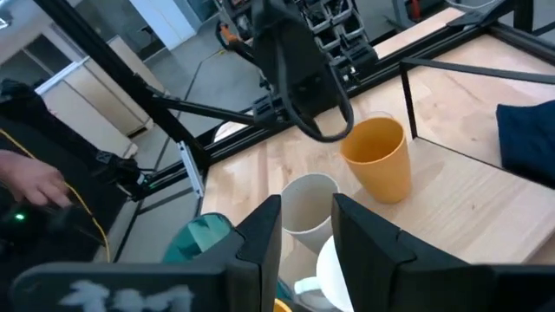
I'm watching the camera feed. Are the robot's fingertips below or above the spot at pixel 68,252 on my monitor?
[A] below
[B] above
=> [B] above
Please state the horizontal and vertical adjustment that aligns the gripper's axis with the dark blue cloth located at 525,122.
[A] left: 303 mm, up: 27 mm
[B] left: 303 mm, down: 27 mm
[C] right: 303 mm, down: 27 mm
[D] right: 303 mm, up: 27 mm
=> [C] right: 303 mm, down: 27 mm
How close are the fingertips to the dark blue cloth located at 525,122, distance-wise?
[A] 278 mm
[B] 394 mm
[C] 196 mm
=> [B] 394 mm
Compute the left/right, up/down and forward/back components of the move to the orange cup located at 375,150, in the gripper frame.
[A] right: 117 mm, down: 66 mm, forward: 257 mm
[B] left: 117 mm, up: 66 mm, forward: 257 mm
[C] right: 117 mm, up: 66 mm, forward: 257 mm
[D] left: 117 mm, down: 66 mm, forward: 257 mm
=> [A] right: 117 mm, down: 66 mm, forward: 257 mm
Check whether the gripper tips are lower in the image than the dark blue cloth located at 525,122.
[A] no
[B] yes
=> [B] yes
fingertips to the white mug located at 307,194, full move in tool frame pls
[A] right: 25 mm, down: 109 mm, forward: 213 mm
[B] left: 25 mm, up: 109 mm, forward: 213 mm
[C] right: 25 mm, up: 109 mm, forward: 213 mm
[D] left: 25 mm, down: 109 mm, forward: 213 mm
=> [A] right: 25 mm, down: 109 mm, forward: 213 mm
